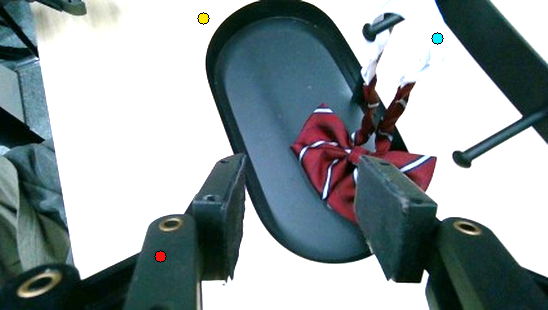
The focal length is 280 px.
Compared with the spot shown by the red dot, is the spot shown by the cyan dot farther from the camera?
yep
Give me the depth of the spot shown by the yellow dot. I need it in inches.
14.3 inches
